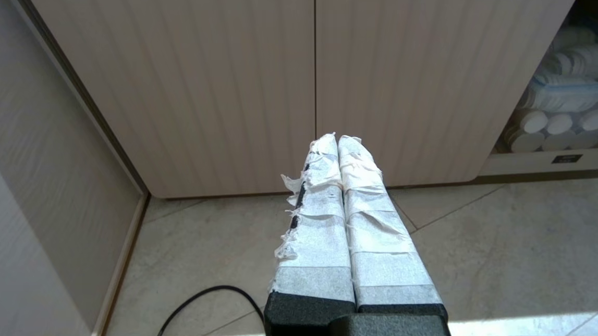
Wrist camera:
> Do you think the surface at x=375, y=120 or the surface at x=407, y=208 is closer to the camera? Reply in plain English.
The surface at x=375, y=120, I think.
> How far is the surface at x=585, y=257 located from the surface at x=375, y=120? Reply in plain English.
That's roughly 61.4 centimeters.
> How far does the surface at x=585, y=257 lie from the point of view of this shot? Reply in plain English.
About 78.5 centimeters.
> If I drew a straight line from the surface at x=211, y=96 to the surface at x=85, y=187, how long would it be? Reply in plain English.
Approximately 32.6 centimeters.
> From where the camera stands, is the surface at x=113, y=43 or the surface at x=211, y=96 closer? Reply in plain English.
Going with the surface at x=113, y=43.
